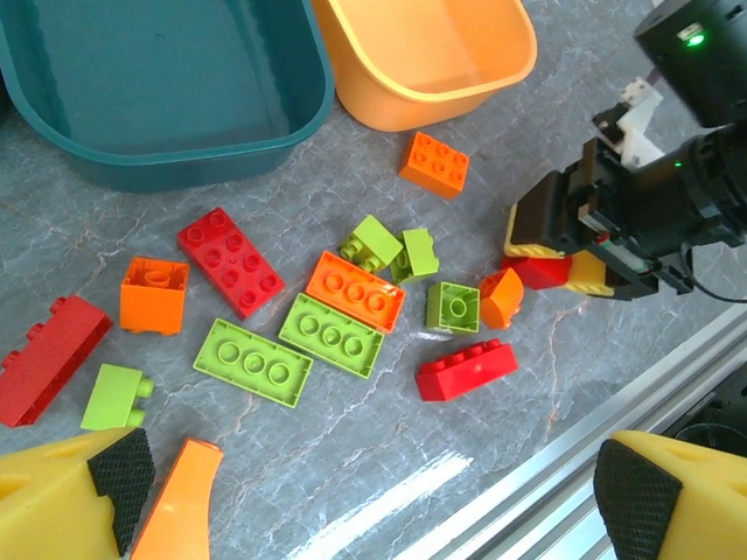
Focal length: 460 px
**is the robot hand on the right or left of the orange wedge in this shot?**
right

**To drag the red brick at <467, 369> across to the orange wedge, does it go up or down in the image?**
down

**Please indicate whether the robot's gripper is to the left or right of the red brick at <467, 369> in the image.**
left

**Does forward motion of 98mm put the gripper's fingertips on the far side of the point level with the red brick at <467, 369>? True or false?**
false

